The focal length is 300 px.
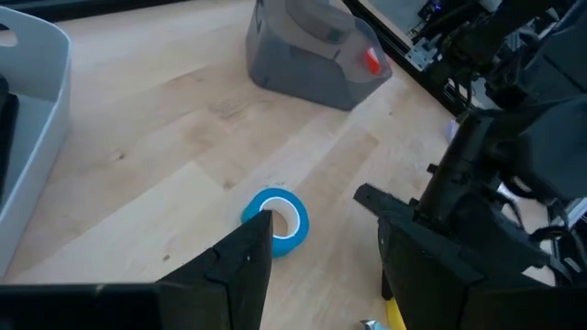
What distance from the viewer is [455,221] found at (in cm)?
26.2

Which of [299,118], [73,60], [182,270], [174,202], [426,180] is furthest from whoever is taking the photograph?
[426,180]

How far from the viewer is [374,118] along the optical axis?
49.6 centimetres

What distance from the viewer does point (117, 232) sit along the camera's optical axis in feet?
0.762

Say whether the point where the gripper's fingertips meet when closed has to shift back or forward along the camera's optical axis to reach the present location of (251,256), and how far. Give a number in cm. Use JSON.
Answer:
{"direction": "back", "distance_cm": 3.4}

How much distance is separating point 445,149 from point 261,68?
0.378 m

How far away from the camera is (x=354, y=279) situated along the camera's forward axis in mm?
311

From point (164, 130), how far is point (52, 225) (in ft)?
0.411

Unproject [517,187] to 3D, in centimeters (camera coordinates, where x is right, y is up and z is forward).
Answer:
(18.1, -1.6, 24.0)

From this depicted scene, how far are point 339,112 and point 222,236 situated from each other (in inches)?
10.87

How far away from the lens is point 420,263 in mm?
76

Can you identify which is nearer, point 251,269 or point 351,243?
point 251,269

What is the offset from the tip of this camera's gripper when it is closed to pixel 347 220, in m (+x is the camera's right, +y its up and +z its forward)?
(0.050, -0.043, 0.241)

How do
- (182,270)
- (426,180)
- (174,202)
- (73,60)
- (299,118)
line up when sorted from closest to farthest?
(182,270) → (174,202) → (73,60) → (299,118) → (426,180)

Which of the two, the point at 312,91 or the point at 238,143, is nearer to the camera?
the point at 238,143

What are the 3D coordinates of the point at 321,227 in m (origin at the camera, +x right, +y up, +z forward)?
(0.028, -0.065, 0.327)

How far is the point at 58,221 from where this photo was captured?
21.8 cm

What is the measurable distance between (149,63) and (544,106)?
374mm

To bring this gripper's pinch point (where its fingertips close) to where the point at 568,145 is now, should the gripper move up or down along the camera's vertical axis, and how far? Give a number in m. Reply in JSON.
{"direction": "up", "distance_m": 0.035}

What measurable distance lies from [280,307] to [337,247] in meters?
0.094

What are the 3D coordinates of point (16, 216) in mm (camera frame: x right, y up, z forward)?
(-171, -30, 181)

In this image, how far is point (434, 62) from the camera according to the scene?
659mm

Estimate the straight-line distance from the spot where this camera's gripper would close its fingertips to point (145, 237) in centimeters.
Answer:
18.9

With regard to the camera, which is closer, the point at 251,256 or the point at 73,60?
the point at 251,256

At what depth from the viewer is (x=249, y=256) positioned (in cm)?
7.2

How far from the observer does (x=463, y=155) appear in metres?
0.264

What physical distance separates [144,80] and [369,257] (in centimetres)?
31.6
